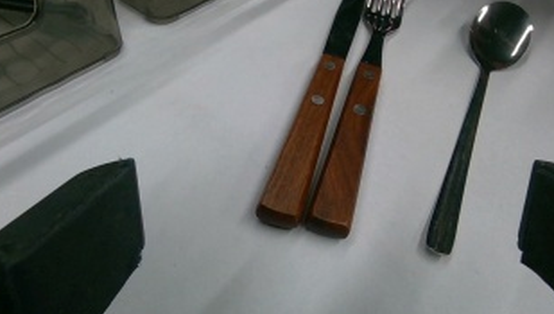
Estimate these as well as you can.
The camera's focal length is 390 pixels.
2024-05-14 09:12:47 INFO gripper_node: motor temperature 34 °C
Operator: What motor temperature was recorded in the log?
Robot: The log recorded a motor temperature of 34 °C.
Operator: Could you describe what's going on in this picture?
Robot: Some cutlery is laid out on a pale surface, with dark gripper fingers reaching in from the left and right edges. Two pieces with brown handles lie side by side near the middle, and an all-metal one rests to their right. Parts of greyish, see-through containers show at the top left.
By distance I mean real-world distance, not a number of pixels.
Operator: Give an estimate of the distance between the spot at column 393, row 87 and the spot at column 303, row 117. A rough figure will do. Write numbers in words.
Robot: six centimetres
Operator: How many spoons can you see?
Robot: Just one spoon.
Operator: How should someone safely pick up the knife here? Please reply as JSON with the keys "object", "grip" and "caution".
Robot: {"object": "knife", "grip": "hold it by the wooden handle", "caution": "keep fingers and gripper away from the blade"}
